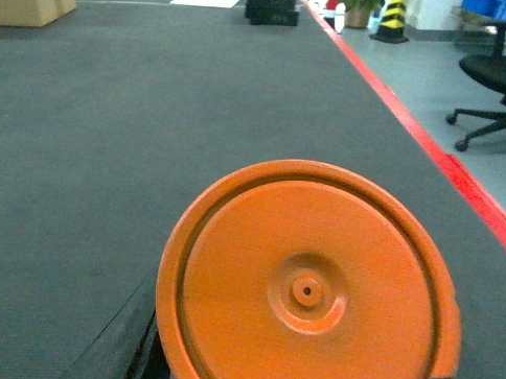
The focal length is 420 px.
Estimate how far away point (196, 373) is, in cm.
6.6
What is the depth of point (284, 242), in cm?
6.8
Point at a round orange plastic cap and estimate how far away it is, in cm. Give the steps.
Position in the image: (305, 298)
Edges: (157, 289), (453, 289)
Size in pixels = 453 - 157 = 296 px
Physical size: about 4.7 cm
Distance = focal length * physical size / size in pixels = 420 * 4.7 / 296 = 6.7 cm
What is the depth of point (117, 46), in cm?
98.3
